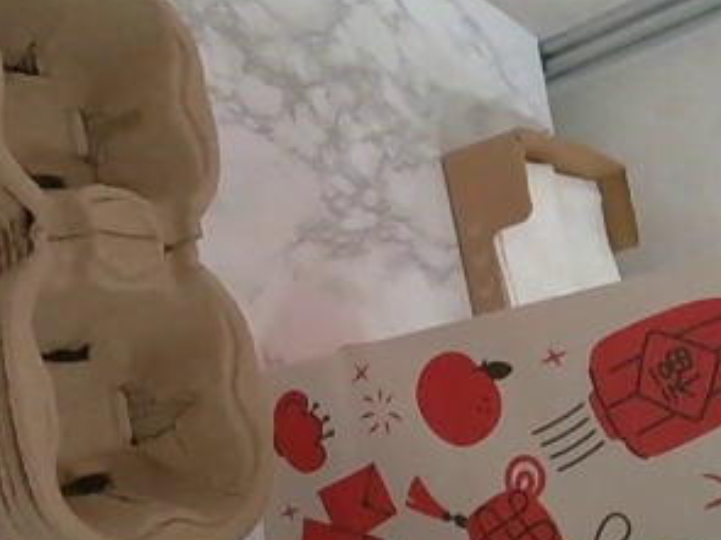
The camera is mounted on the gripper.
the spot at pixel 292,487 vs the spot at pixel 50,348, which is further away
The spot at pixel 292,487.
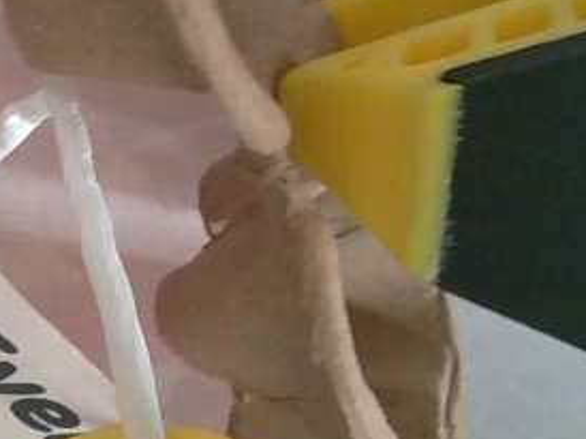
the spot at pixel 503,377 vs the spot at pixel 291,183, which is further away
The spot at pixel 503,377.
